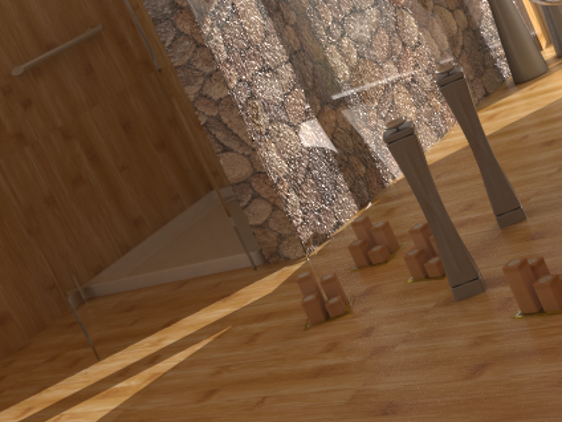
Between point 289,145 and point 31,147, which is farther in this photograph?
point 31,147

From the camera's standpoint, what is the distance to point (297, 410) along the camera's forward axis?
2.81 m

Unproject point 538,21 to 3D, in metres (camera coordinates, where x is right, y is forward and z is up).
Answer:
(1.14, 5.37, 0.85)

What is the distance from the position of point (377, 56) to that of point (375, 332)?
5.27 feet

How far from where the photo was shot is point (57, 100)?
4.83 meters

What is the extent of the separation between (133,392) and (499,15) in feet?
7.77

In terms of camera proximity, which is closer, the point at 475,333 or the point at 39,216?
the point at 475,333

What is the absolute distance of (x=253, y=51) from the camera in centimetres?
388

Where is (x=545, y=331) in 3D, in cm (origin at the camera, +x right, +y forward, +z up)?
(57, 265, -26)

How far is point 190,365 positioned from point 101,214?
1.61 metres

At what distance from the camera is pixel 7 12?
4.72m

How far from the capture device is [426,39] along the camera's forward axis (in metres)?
4.66

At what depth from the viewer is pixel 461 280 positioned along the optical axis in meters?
3.00

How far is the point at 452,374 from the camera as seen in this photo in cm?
264

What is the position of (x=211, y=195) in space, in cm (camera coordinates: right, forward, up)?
(-32, 536, 7)

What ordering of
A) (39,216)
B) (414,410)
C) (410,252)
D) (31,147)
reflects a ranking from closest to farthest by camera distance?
(414,410) < (410,252) < (39,216) < (31,147)

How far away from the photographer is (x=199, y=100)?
385 cm

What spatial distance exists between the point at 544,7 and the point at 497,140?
1005 millimetres

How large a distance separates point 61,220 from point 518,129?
5.98 feet

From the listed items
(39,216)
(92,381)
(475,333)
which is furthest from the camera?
(39,216)

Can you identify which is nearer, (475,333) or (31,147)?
(475,333)

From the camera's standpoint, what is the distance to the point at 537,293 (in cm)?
273

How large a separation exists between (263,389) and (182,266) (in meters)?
1.38
